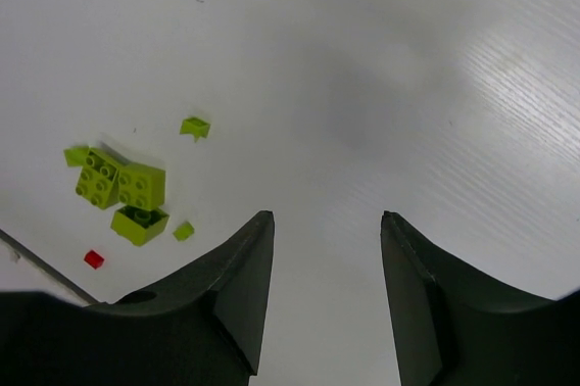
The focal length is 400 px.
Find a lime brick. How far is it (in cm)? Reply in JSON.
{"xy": [137, 225], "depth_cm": 32.8}
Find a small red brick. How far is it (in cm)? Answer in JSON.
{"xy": [94, 258], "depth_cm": 38.3}
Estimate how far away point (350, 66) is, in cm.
28.1
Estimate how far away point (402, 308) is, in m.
0.106
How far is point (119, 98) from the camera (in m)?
0.334
